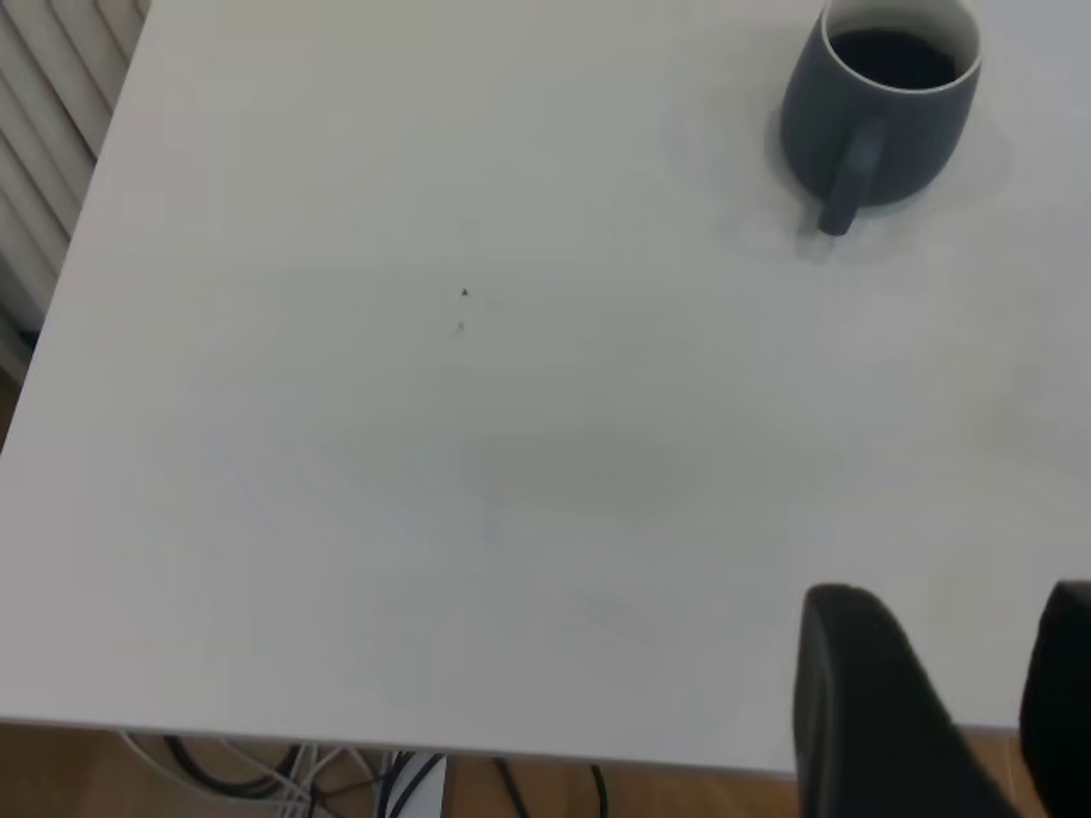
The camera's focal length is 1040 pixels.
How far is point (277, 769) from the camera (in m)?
1.440
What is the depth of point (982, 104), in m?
0.594
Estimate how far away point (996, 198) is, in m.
0.566
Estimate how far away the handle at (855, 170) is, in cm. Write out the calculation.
True size ≈ 6.3 cm
Endpoints: (831, 233), (877, 118)
Size in pixels = √((877 - 831)² + (233 - 118)²) = 124 px
Distance = focal length × true size / size in pixels = 1040 × 6.3 / 124 = 52.8 cm
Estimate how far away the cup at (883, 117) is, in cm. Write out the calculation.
True size ≈ 9.5 cm
Endpoints: (781, 117), (965, 117)
Size in pixels = 965 - 781 = 184 px
Distance = focal length × true size / size in pixels = 1040 × 9.5 / 184 = 53.7 cm
